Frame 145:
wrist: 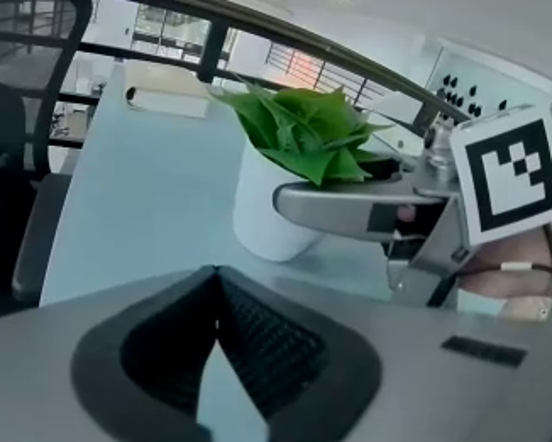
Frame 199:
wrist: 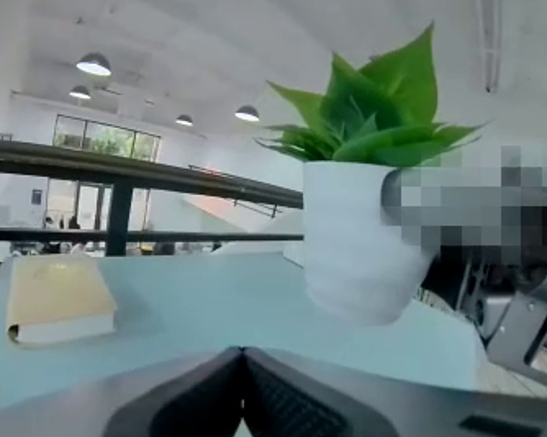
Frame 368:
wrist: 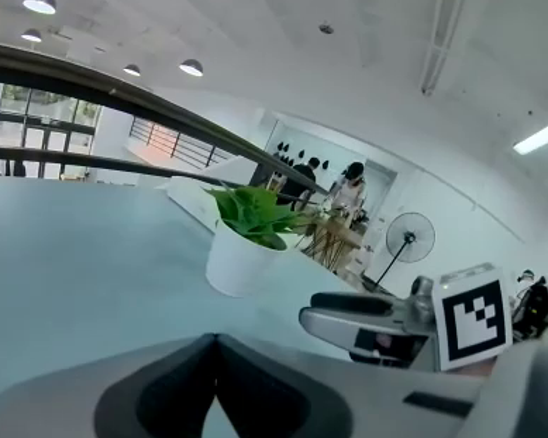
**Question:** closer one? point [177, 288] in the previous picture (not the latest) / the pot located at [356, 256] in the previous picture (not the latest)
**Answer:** the pot located at [356, 256] in the previous picture (not the latest)

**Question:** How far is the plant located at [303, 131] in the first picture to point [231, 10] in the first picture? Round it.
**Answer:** ~0.72 m

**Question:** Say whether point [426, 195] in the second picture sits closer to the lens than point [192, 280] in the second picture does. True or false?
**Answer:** true

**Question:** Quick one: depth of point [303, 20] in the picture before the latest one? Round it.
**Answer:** ~3.23 m

